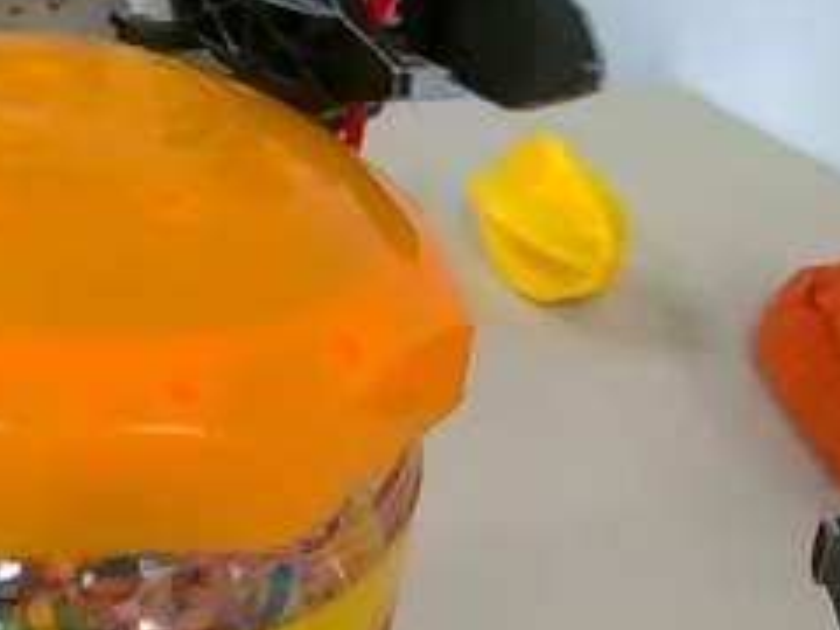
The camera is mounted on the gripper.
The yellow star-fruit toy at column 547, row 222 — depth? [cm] It's roughly 63.5 cm from the lens.
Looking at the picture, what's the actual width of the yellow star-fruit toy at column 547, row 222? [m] It measures about 0.066 m.
